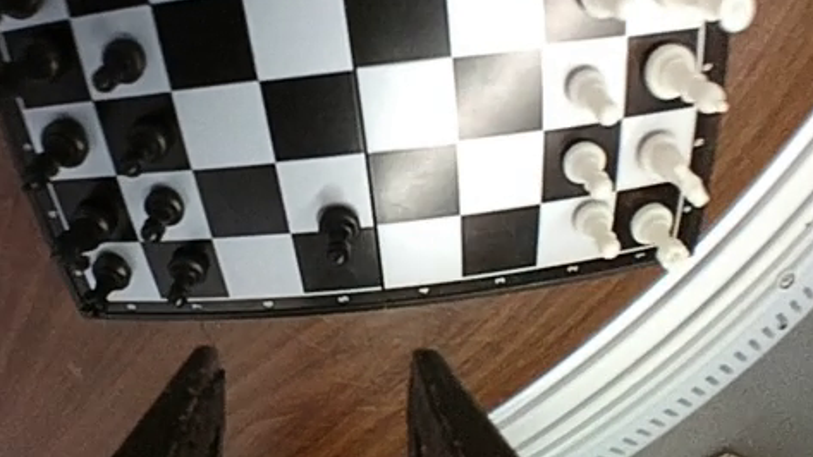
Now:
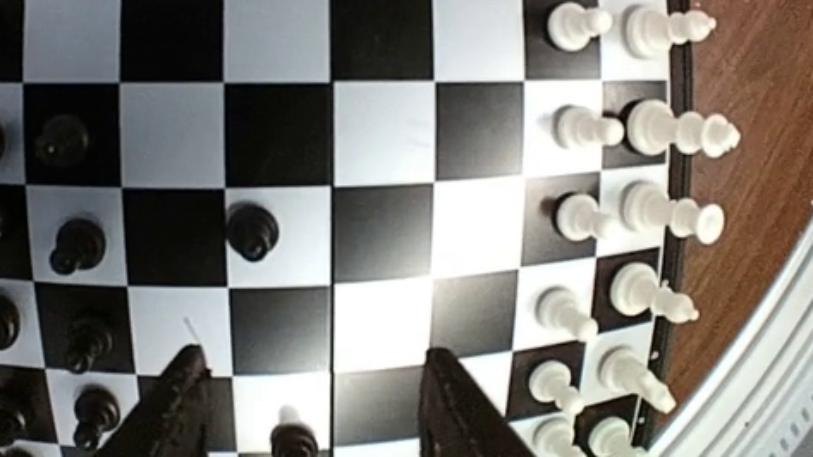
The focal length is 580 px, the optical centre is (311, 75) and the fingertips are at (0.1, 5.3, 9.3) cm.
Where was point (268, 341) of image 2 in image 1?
[303, 126]
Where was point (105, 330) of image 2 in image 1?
[157, 134]
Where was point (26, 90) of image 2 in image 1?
out of view
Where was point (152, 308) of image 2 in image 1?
[195, 108]
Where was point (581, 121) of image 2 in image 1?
out of view
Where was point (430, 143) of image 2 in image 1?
out of view
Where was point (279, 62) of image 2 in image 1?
out of view
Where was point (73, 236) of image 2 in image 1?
[113, 56]
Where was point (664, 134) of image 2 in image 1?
out of view
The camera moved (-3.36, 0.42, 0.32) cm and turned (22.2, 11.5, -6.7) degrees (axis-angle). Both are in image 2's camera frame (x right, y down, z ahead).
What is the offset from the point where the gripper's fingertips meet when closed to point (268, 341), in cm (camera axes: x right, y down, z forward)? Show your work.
In image 1: (303, 126)
Lens distortion: large, but it has little effect on this depth
With the camera's turn undone = (303, 126) rotated by (-22.2, -11.5, 6.7) degrees = (154, 369)
Parallax in x = 154 - 268 = -114 px
Pixels from centre = 154 - 311 = -157 px
Depth = (focal length × move right - pixels from centre × move ahead) / parallax = (580 × (-3.36) - (-157) × 0.32) / (-114) = (-1948.8 - (-50.24)) / (-114) = -1898.56 / (-114) = 16.7 cm
Right of the camera ≈ -1.3 cm
Down from the camera ≈ 8.2 cm
From the fingertips = (right, down, depth) - fingertips = (-1.3, 8.2, 16.7) - (0.1, 5.3, 9.3) = (-1.4, 2.9, 7.4) cm
Between the fingers? no
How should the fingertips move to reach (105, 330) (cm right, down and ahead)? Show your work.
In image 1: (157, 134)
Lens distortion: too large to triangulate
Depth ≈ 16.0 cm
Right of the camera ≈ -6.4 cm
Down from the camera ≈ 7.9 cm
From the fingertips = (right, down, depth) - fingertips = (-6.4, 7.9, 16.0) - (0.1, 5.3, 9.3) = (-6.5, 2.6, 6.7) cm
Between the fingers? no
